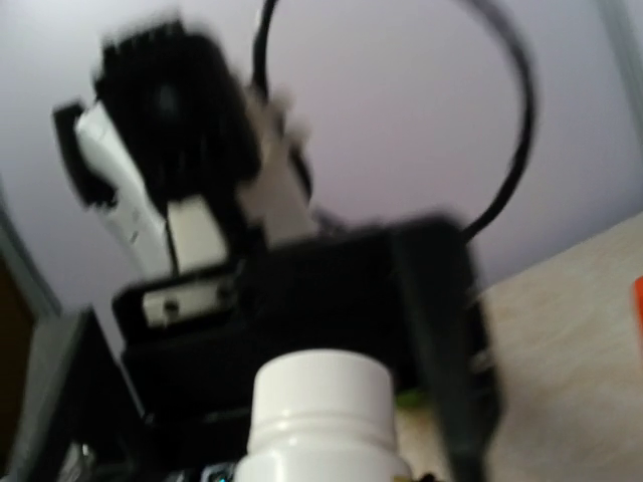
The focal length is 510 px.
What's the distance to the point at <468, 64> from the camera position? 0.750 metres
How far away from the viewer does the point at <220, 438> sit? 0.163 metres
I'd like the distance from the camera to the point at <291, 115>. 0.730 metres
